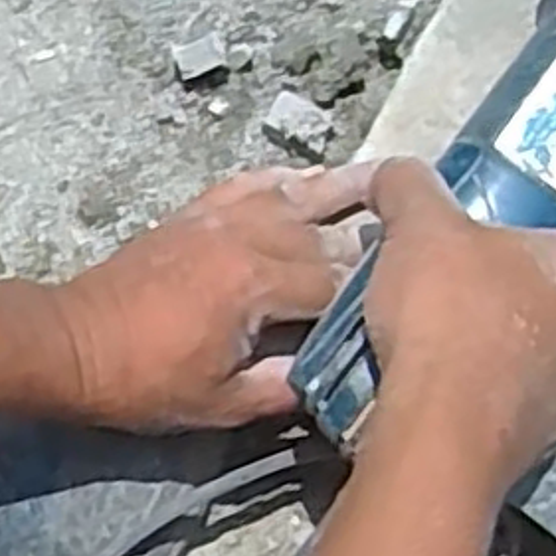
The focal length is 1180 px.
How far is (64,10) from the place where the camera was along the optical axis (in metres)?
0.577

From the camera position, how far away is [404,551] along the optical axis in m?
0.307

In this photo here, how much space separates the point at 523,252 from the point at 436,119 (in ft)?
0.460

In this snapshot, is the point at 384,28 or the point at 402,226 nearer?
the point at 402,226

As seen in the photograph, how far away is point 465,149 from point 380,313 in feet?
0.280

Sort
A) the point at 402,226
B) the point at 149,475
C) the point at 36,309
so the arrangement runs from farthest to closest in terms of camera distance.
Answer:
the point at 149,475 > the point at 36,309 > the point at 402,226

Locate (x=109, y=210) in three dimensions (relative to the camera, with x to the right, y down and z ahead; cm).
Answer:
(-8.1, -3.3, 57.0)

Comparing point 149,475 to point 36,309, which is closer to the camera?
point 36,309

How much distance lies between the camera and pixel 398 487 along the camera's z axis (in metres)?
0.317

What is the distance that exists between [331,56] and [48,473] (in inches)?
9.13

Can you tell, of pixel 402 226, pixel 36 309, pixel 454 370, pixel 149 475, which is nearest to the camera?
pixel 454 370

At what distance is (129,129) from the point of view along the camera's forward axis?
57.5 centimetres

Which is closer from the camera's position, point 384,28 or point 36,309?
point 36,309

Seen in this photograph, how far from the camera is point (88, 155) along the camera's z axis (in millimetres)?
573

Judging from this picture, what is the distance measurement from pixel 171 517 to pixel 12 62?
233mm

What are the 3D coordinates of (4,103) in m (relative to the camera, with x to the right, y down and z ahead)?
(-0.132, -0.085, 0.573)

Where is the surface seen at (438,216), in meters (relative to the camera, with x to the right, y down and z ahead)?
(0.051, -0.020, 0.374)

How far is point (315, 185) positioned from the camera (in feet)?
1.548

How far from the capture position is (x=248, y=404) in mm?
451

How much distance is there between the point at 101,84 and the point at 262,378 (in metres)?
0.196

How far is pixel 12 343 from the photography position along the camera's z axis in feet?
1.318

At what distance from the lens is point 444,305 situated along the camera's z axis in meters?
0.348

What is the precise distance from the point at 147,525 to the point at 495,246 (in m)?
0.215
